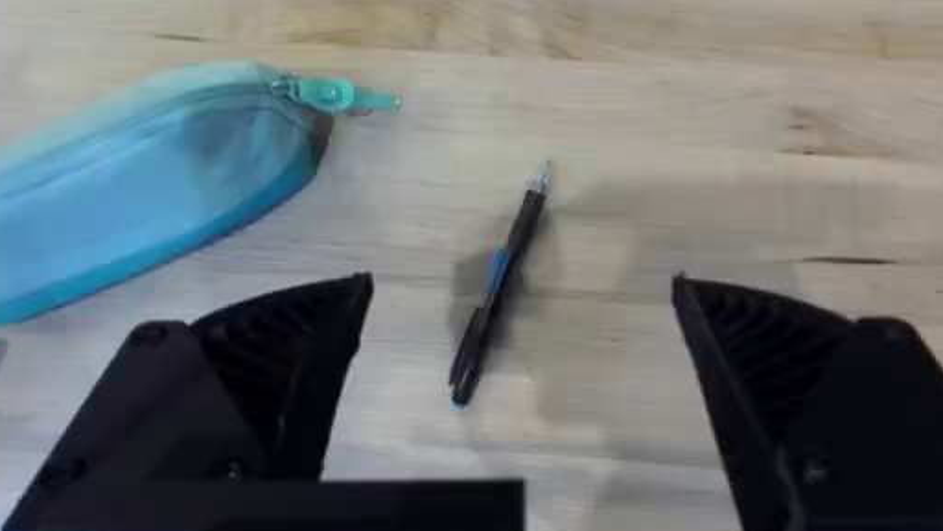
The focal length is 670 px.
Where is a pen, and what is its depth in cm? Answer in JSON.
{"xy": [505, 260], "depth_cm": 38.0}
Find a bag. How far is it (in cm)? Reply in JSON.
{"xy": [170, 165], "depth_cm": 31.8}
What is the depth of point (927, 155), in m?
0.377
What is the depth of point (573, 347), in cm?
38.4
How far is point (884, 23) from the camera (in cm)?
38.0
